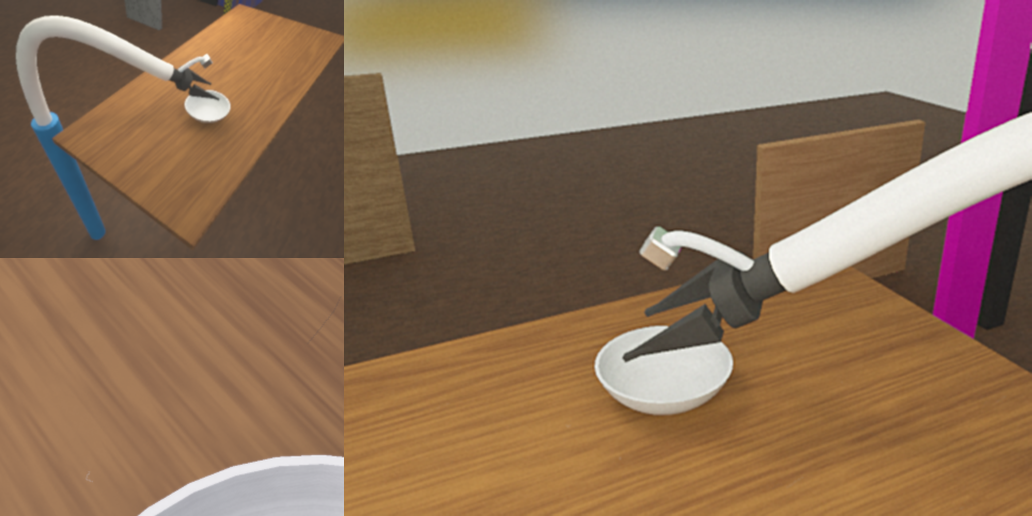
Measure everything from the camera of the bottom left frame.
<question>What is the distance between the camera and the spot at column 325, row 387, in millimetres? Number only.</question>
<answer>230</answer>
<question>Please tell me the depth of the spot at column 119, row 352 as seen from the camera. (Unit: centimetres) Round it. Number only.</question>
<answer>25</answer>
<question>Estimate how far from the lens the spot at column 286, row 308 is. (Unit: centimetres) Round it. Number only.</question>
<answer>26</answer>
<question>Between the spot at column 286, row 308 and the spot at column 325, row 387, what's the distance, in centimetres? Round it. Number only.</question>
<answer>5</answer>
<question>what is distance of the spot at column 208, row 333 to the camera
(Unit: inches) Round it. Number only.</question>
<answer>10</answer>
